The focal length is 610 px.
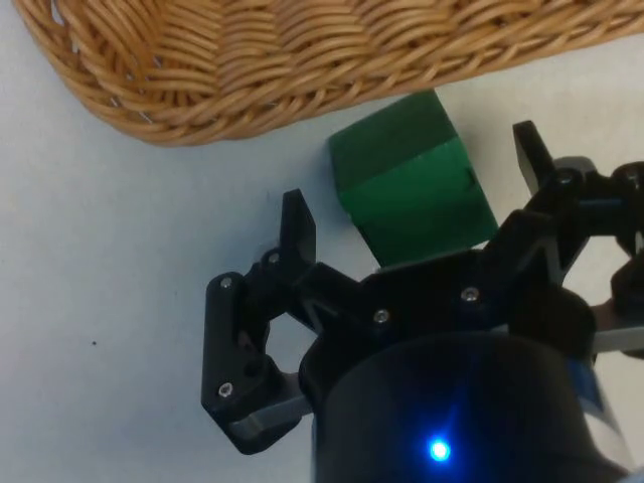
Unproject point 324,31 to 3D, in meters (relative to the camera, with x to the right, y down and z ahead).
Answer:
(0.000, -0.069, 0.191)

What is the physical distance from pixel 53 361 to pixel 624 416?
13.81 inches

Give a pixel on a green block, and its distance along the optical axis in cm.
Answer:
[413, 192], 22.4 cm

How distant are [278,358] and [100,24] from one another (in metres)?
0.215

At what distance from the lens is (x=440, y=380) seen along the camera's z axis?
0.367 feet

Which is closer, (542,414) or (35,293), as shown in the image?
(542,414)

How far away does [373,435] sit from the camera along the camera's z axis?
11.0 centimetres

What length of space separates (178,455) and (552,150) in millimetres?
290

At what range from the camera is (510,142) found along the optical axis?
27.1 centimetres

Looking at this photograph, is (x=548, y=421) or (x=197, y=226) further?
(x=197, y=226)

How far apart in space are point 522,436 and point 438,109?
156 mm

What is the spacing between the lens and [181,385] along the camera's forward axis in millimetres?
356

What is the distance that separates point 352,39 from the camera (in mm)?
187

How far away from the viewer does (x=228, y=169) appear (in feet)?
0.887

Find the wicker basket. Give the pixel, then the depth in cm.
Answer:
(252, 91), 18.4 cm

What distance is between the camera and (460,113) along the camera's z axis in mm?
261

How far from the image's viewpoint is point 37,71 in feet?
0.786

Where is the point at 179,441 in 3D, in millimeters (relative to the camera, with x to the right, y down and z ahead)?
(-91, 119, 387)

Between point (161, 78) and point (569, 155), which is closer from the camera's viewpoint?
point (161, 78)
